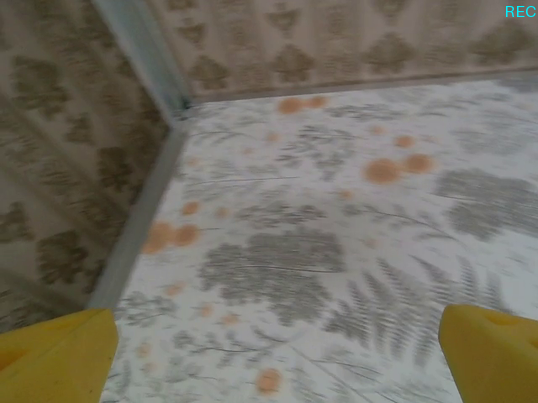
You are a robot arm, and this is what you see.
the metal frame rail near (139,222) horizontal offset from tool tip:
left by 17.7 centimetres
